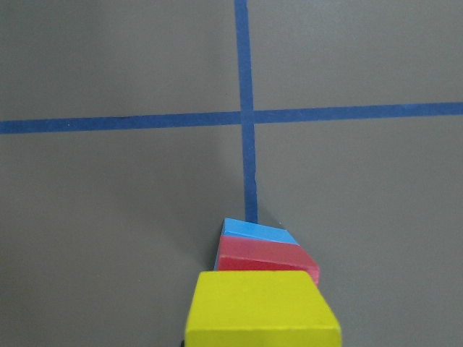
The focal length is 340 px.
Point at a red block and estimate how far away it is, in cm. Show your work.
Location: (240, 253)
Edges: (219, 251), (318, 266)
Size in the image = √((318 − 219)² + (266 − 251)²) = 100 px
Actual size ≈ 5.1 cm
Depth = focal length × actual size ÷ size in the image = 340 × 5.1 ÷ 100 = 17.3 cm
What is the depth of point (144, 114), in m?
0.26
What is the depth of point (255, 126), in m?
0.26
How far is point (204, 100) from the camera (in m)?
0.26
